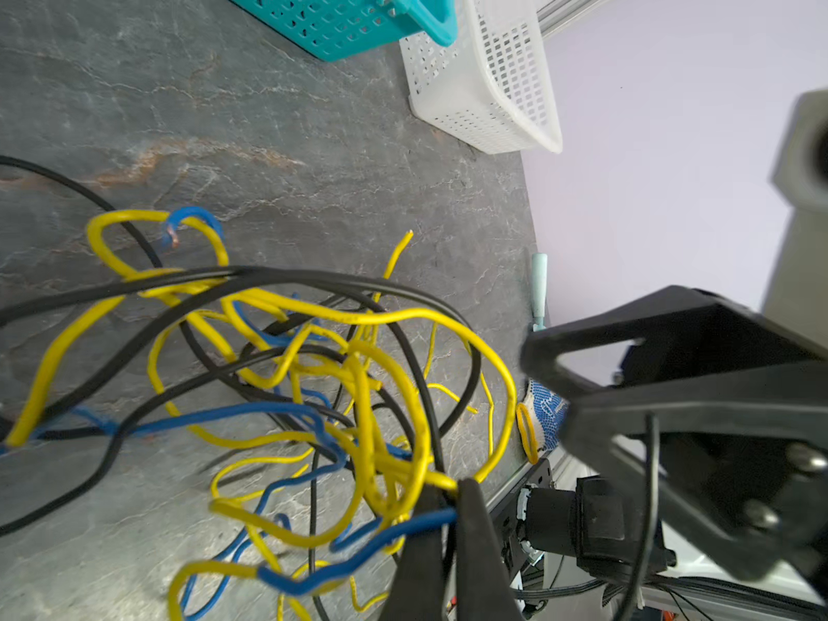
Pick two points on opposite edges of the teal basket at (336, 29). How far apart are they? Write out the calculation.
True size ~ 13.0 cm
Edge pixels: (275, 30), (457, 30)
Size in pixels = 457 - 275 = 182 px
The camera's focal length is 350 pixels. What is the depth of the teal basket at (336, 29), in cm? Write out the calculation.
Distance = focal length * true size / size in pixels = 350 * 13.0 / 182 = 25.0 cm
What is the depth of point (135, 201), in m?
0.17
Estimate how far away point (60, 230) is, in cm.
14.7
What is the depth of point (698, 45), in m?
0.58
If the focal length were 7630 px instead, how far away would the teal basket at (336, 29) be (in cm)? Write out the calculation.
Distance = focal length * true size / size in pixels = 7630 * 13.0 / 182 = 545.0 cm
